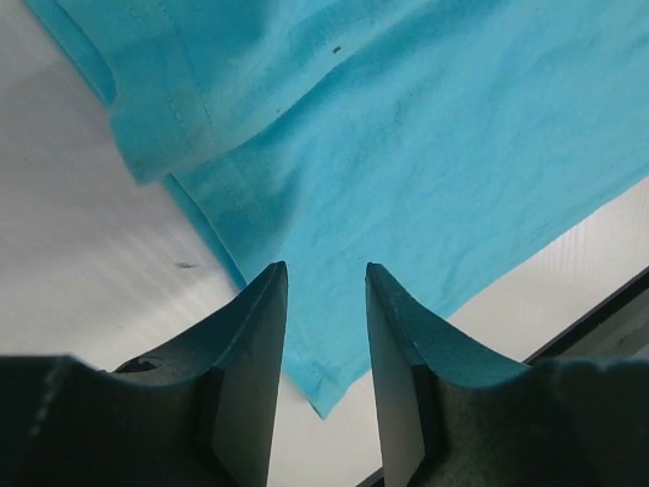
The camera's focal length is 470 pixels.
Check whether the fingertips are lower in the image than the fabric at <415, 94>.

Yes.

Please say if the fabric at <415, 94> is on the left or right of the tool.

Right.

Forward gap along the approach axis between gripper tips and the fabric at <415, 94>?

6.3 centimeters.

